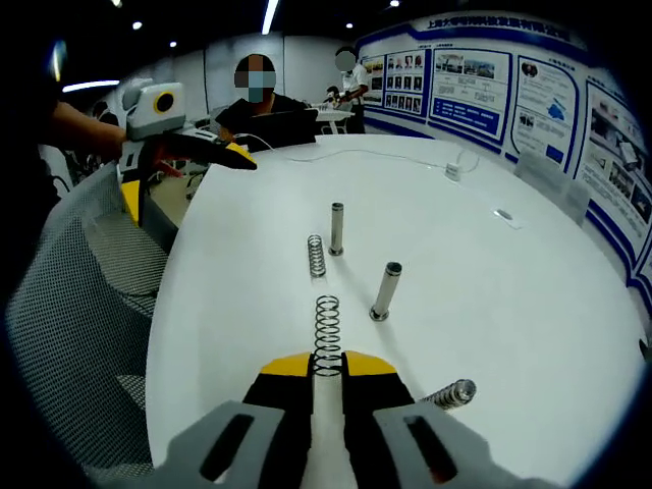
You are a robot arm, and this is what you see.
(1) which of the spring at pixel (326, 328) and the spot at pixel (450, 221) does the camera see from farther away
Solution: The spot at pixel (450, 221).
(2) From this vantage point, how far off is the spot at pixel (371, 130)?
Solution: 3.813 m.
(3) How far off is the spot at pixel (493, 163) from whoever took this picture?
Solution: 0.748 m.
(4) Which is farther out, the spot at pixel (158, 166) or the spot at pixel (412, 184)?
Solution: The spot at pixel (412, 184).
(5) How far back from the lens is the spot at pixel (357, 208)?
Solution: 0.317 m.
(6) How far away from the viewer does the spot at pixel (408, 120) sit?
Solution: 2.695 m.
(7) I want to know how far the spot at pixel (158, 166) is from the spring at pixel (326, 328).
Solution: 0.314 m.
